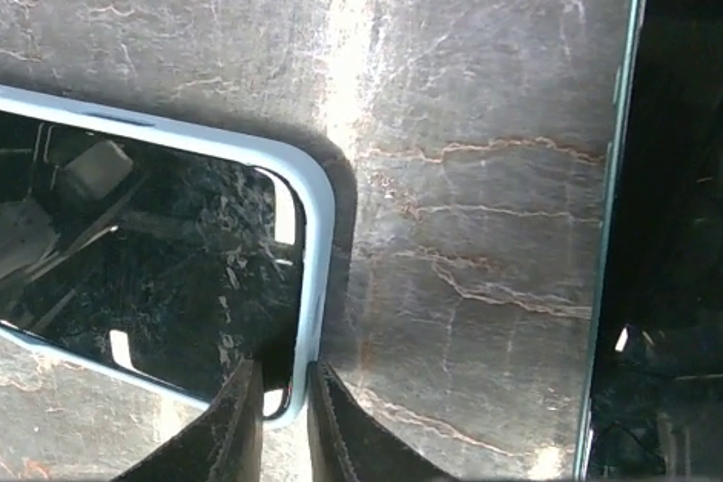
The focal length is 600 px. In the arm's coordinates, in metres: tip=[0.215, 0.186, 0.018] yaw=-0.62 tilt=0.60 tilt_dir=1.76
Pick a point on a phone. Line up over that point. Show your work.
Phone: at (145, 249)
Spot straight below the gripper: (285, 373)
Error right in the image ≈ -0.036 m
Error up in the image ≈ 0.028 m
Image right, in the arm's axes = (cos(yaw), sin(yaw)) = (cos(-0.62), sin(-0.62)) = (0.814, -0.581)
Image up, in the arm's axes = (-sin(yaw), cos(yaw)) = (0.581, 0.814)
Move = error right × image right + error up × image up = -0.036 × (0.814, -0.581) + 0.028 × (0.581, 0.814) = (-0.013, 0.044) m
New position = tip + move = (0.215, 0.186) + (-0.013, 0.044) = (0.202, 0.230) m
Distance to move = √((-0.013)² + 0.044²) = 0.046 m
Lined up before moving (within 0.02 m)? 0.046 ≥ 0.02, so no
